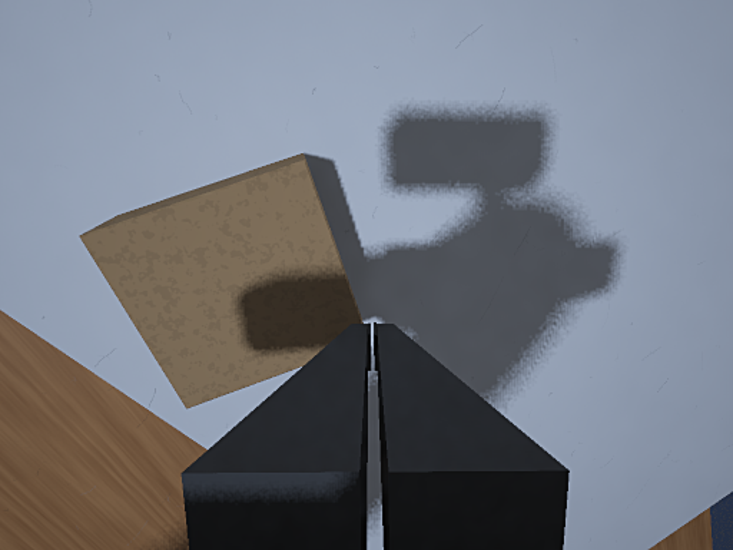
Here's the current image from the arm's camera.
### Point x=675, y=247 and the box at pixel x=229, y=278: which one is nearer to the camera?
the box at pixel x=229, y=278

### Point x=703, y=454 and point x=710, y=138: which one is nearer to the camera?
point x=710, y=138

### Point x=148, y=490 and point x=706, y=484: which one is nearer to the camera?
point x=148, y=490

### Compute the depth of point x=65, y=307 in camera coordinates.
approx. 17.9 cm

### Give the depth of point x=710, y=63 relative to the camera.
approx. 19.2 cm

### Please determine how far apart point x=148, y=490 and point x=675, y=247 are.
approx. 32.5 cm

